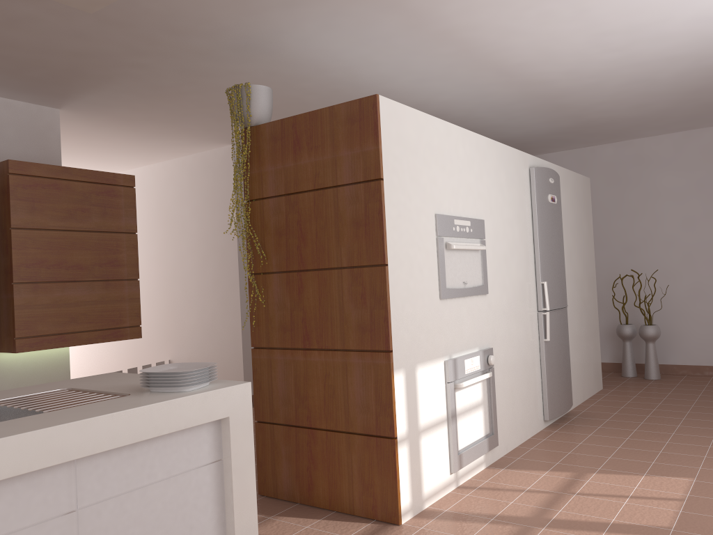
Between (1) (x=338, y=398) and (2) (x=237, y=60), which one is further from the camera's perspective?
(2) (x=237, y=60)

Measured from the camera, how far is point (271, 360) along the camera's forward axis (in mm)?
3286

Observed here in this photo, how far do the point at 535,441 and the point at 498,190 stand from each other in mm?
1693

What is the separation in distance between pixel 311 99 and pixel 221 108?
696 millimetres

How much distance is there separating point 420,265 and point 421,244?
106 mm

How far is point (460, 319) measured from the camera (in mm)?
3460

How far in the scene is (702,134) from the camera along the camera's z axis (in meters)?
6.24

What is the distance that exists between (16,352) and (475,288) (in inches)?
111

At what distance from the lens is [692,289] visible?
631 centimetres

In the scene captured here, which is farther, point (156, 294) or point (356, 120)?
point (156, 294)

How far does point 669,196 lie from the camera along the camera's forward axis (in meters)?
6.42

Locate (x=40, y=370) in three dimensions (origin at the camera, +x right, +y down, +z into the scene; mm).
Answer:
(-2194, 717, 4280)

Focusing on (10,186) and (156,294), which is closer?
(10,186)

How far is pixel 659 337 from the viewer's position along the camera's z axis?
6492 millimetres

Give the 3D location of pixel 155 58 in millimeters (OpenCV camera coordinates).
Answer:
(-1176, -1225, 3615)

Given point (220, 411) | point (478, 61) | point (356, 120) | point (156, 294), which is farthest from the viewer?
point (156, 294)

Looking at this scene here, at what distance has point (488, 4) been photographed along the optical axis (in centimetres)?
313

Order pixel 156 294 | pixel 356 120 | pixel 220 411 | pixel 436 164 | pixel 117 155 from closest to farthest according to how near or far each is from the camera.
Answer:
pixel 220 411 → pixel 356 120 → pixel 436 164 → pixel 117 155 → pixel 156 294

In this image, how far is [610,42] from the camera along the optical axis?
374 centimetres

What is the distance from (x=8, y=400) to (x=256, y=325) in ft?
4.72

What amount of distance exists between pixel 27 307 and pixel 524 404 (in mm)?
3285

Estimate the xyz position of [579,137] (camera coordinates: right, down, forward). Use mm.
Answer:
(2307, -1342, 6382)

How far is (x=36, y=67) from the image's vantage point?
3.67m
